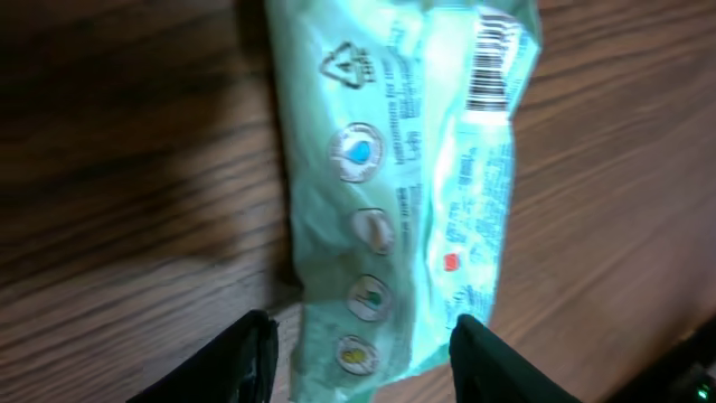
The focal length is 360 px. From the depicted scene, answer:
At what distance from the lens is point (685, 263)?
28.0 centimetres

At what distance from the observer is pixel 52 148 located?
0.252ft

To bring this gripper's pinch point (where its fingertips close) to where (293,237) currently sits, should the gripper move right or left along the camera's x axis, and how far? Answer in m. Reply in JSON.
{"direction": "left", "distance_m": 0.017}

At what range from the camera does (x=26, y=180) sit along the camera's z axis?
7.7 centimetres

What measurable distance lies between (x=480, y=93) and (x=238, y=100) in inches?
2.47

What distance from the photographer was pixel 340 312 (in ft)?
0.322

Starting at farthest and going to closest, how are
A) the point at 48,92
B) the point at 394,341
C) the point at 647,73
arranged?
the point at 647,73 → the point at 394,341 → the point at 48,92

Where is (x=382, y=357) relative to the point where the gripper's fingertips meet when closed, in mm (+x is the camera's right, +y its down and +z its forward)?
(7, 9, 4)

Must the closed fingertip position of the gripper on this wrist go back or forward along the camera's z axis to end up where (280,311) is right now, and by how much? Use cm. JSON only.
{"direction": "forward", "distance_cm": 2.7}

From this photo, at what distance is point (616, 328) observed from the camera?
0.896 feet

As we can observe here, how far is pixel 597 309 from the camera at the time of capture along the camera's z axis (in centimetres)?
24.3

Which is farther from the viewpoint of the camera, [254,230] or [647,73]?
[647,73]

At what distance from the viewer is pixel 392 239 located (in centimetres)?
9.2

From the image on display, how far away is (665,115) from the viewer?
7.11 inches

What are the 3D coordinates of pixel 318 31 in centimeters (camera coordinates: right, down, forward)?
(-0.8, -3.5, 7.4)

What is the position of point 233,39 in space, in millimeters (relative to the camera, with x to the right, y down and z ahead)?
(-29, -38, 84)

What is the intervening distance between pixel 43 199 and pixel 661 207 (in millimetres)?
294

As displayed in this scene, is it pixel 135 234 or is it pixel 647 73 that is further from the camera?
pixel 647 73

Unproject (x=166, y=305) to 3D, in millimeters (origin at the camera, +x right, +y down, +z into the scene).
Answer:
(-55, 29, 103)

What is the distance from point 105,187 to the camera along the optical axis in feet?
0.277

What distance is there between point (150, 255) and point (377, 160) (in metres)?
0.065

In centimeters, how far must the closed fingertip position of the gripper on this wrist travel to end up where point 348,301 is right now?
0.8

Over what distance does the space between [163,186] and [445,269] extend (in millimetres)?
81

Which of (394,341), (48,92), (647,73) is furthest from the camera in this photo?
(647,73)

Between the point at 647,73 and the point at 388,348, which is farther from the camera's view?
the point at 647,73

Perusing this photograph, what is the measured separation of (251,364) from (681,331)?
445 millimetres
